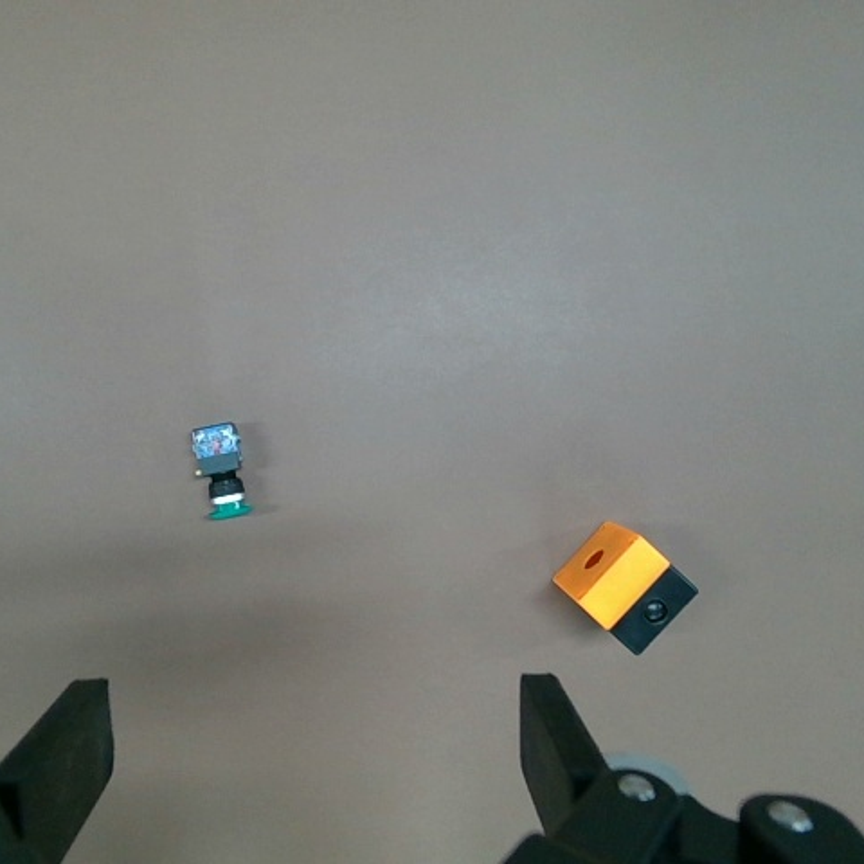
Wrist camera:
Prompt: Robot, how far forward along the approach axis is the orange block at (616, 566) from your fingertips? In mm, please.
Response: 364

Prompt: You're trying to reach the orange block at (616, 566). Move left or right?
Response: right

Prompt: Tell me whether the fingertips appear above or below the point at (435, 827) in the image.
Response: above

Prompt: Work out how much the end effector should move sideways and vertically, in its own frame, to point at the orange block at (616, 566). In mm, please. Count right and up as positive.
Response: [211, -85]

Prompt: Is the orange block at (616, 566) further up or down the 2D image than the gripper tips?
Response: up

